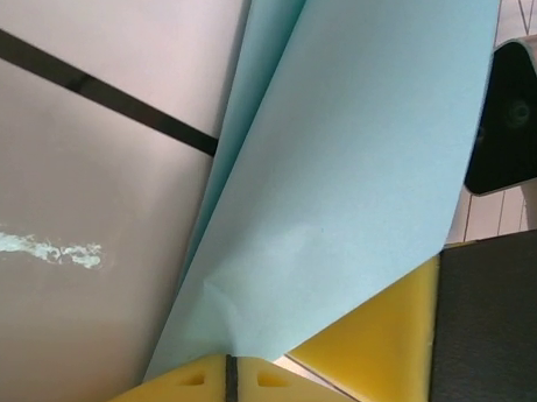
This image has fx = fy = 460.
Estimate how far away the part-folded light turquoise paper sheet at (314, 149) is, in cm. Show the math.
Actual span ≈ 5.0 cm
Edges: (225, 125), (459, 190)
Span in pixels = sqrt((459 - 225)^2 + (190 - 125)^2) = 243 px
Depth = focal length * actual span / span in pixels = 460 * 5.0 / 243 = 9.5 cm
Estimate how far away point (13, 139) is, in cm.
6.7
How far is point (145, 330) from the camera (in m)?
0.090
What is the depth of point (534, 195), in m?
0.156
